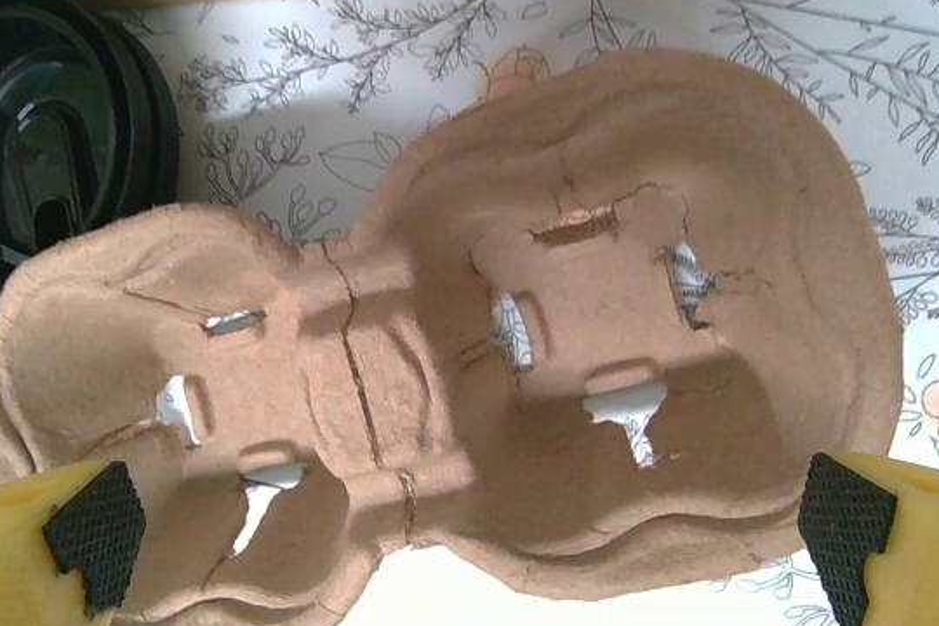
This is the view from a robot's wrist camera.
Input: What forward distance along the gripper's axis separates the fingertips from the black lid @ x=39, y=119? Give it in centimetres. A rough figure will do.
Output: The fingertips would draw even with the black lid @ x=39, y=119 after a forward move of 12 centimetres.
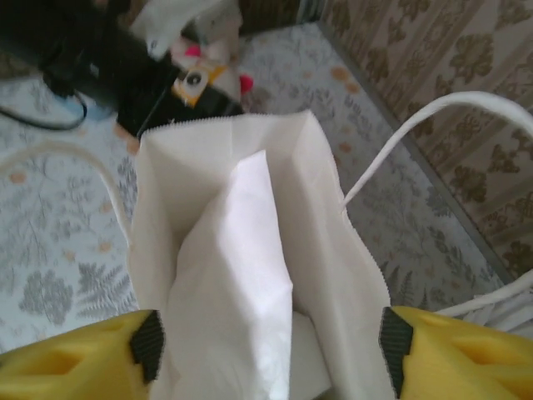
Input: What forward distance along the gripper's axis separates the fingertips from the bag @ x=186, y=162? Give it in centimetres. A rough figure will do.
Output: The fingertips would draw even with the bag @ x=186, y=162 after a forward move of 15 centimetres.
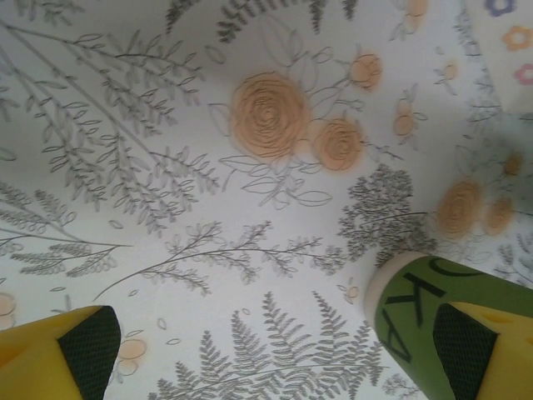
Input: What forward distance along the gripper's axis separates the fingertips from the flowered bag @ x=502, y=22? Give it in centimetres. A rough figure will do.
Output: The fingertips would draw even with the flowered bag @ x=502, y=22 after a forward move of 13 centimetres.
